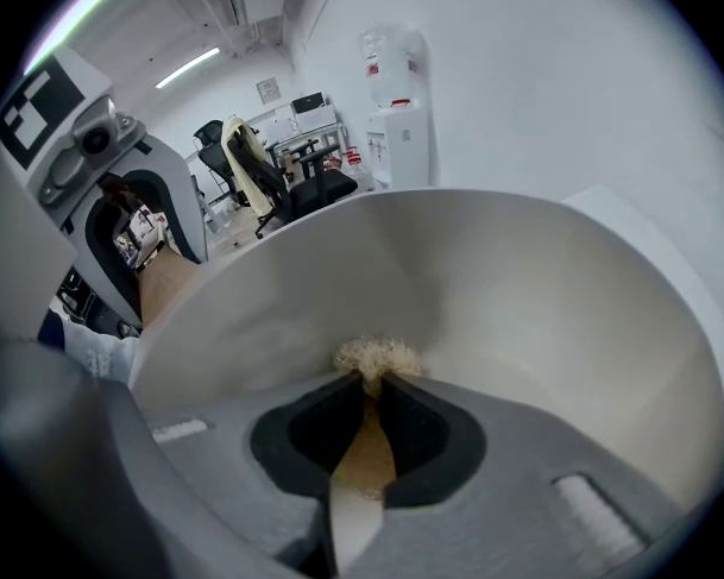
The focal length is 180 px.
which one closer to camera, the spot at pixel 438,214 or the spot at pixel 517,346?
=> The spot at pixel 438,214
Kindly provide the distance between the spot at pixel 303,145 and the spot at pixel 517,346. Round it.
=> 66 inches
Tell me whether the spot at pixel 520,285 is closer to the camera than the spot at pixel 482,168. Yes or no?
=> Yes
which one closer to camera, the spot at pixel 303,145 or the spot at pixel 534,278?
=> The spot at pixel 534,278
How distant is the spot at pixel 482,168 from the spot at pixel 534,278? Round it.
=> 37 inches
